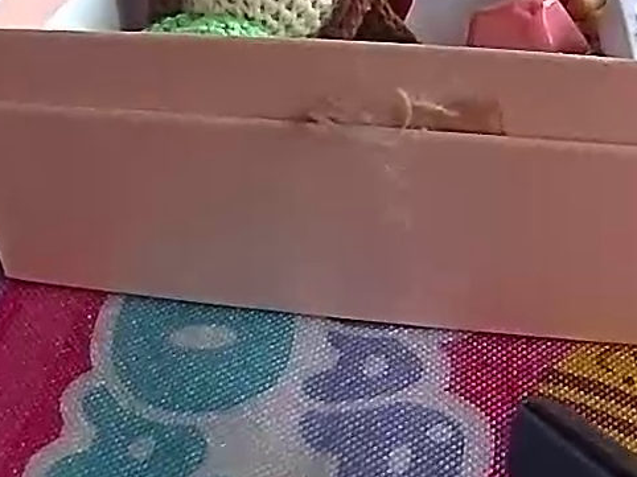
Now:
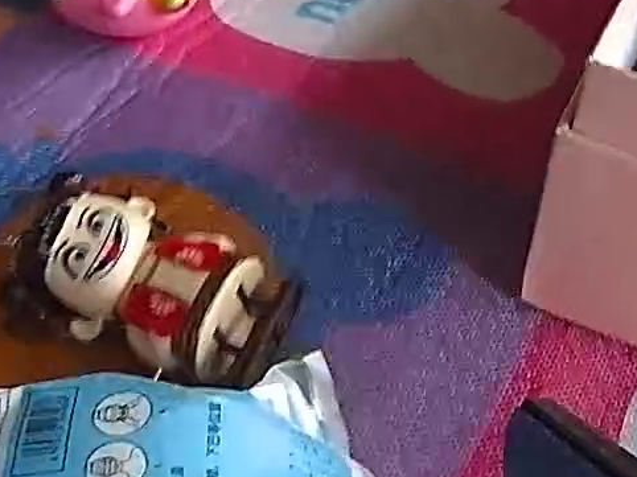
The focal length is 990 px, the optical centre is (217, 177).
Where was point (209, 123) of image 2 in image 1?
out of view
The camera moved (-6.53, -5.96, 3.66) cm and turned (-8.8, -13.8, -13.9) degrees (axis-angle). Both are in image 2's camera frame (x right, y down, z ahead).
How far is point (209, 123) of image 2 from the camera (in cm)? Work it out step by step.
Match in image 1: out of view, so can't triangulate
Depth by eye ≈ 29.2 cm
